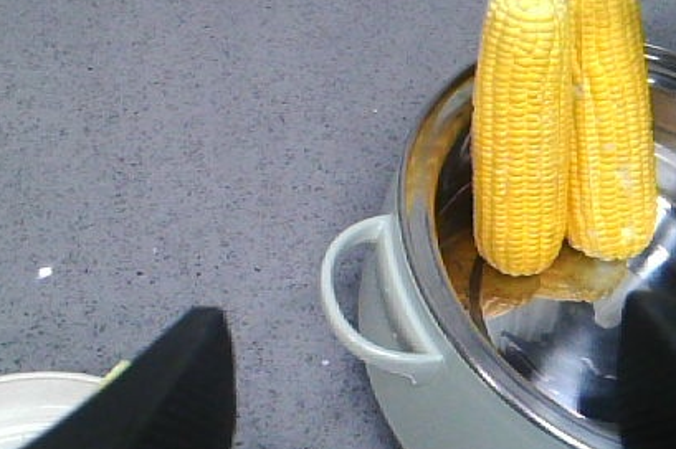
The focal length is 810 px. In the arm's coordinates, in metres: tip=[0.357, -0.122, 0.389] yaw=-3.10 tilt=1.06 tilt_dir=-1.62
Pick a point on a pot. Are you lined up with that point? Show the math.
Pot: at (488, 363)
Where the gripper would land, going straight down: below the image
Error right in the image ≈ 0.056 m
Error up in the image ≈ 0.076 m
Image right, in the arm's axes = (cos(yaw), sin(yaw)) = (cos(-3.10), sin(-3.10)) = (-0.999, -0.042)
Image up, in the arm's axes = (-sin(yaw), cos(yaw)) = (0.042, -0.999)
Move = error right × image right + error up × image up = 0.056 × (-0.999, -0.042) + 0.076 × (0.042, -0.999) = (-0.053, -0.078) m
New position = tip + move = (0.357, -0.122) + (-0.053, -0.078) = (0.304, -0.200) m
Length of the move = √((-0.053)² + (-0.078)²) = 0.094 m
Lined up (within 0.02 m)? 0.094 ≥ 0.02, so no
